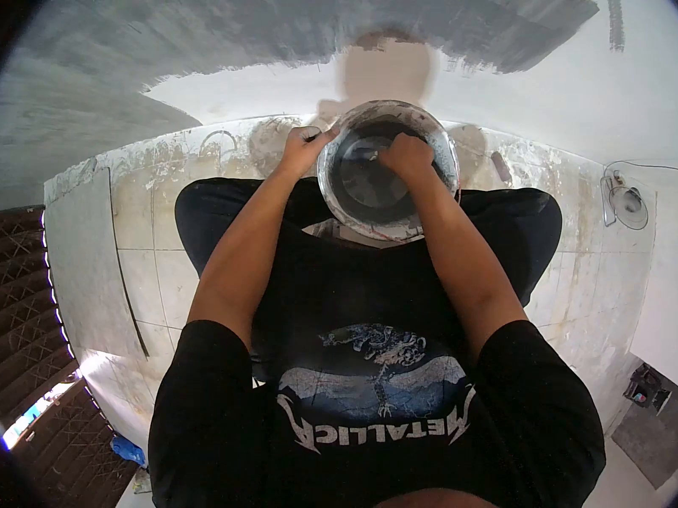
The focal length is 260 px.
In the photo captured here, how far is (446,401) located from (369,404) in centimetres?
8.0

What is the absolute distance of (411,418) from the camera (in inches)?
8.28

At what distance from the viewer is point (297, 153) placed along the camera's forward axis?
0.431 metres

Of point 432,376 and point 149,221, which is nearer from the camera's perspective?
point 432,376

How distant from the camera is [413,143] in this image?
0.437m

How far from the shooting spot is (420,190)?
15.75 inches

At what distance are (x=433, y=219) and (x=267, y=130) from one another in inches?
31.85

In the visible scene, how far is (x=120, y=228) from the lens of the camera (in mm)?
995

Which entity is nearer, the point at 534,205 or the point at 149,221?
the point at 534,205

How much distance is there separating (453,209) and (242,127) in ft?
2.979

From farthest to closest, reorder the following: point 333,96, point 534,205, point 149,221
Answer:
1. point 149,221
2. point 333,96
3. point 534,205

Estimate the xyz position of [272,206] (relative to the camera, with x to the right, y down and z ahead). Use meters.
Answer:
(-0.107, -0.076, 0.406)

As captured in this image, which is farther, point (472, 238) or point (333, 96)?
point (333, 96)

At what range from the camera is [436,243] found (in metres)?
0.380

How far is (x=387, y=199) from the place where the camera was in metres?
0.667

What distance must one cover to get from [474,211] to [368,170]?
31.1 cm

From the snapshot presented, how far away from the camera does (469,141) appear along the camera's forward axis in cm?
88.0

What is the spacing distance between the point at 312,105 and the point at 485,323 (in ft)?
2.846

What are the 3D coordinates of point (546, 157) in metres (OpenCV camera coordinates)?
(0.960, -0.455, 0.864)

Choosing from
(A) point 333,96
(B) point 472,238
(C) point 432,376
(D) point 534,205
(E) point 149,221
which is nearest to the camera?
(C) point 432,376

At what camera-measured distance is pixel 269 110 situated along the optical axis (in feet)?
2.842

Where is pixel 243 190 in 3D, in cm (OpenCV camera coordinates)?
(-18.9, -12.3, 47.8)

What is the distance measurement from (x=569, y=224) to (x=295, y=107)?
135.7 cm
